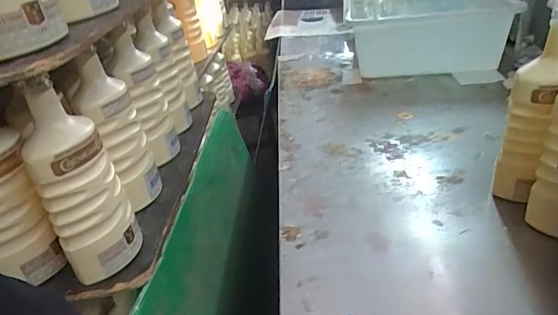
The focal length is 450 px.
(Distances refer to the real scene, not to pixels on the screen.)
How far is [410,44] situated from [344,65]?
6.19 inches

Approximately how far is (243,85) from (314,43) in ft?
1.661

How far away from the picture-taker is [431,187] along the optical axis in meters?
0.645

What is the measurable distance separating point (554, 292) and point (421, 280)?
0.128 m

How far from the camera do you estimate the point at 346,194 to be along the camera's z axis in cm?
65.1

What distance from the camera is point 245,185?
0.828 m

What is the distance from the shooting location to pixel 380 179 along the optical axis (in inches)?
26.56

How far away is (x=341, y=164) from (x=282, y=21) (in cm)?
69.7

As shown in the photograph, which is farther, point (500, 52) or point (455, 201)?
point (500, 52)

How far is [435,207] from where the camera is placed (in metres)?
0.608

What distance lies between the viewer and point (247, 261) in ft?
2.336

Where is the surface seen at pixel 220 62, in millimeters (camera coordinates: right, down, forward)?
(-168, -269, 1281)

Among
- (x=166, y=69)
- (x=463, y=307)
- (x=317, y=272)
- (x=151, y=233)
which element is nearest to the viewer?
(x=463, y=307)

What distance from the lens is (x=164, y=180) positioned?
0.699 meters

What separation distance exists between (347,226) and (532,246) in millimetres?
219

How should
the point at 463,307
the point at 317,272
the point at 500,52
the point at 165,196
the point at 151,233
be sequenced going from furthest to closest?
the point at 500,52 → the point at 165,196 → the point at 151,233 → the point at 317,272 → the point at 463,307

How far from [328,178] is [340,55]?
46.4 cm

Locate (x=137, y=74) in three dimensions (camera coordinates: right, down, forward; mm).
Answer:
(-202, -119, 644)

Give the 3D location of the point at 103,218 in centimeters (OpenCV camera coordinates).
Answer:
(-19.4, 6.7, 49.8)

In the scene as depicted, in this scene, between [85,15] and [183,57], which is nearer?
[85,15]

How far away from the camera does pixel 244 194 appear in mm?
784

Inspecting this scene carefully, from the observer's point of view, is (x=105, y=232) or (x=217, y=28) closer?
(x=105, y=232)

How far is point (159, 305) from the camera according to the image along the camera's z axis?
1.792 ft
